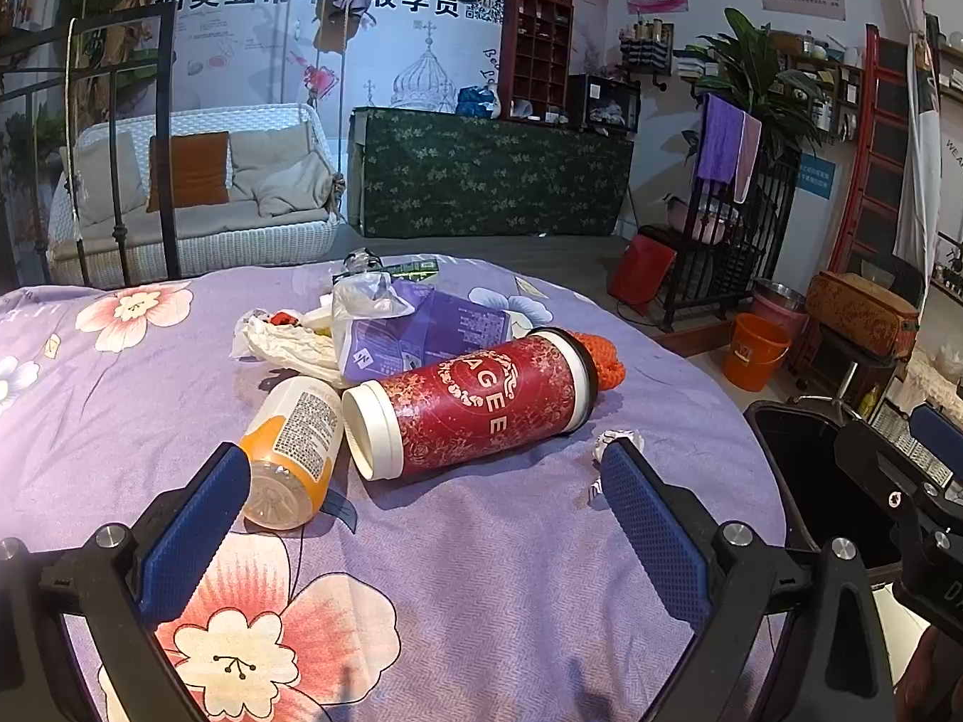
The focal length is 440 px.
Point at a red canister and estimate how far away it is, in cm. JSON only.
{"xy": [476, 402], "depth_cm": 26.8}
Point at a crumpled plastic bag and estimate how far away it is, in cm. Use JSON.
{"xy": [284, 342], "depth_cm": 31.9}
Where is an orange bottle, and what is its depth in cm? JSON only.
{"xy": [294, 459], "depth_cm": 21.8}
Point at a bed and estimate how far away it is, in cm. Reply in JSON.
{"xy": [70, 385], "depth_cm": 32.1}
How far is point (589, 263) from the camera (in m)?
2.330
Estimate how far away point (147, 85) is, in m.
1.897
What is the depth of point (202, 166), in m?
1.614
